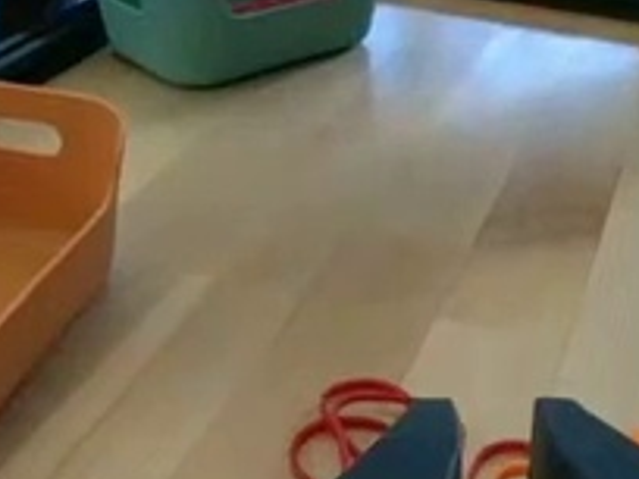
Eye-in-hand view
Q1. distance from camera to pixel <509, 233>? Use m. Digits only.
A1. 0.405

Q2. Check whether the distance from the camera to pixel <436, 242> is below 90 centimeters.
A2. yep

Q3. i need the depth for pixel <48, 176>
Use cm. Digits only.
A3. 37.3

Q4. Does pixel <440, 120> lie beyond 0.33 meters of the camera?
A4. yep

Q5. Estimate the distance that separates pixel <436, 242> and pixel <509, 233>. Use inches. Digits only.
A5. 1.2

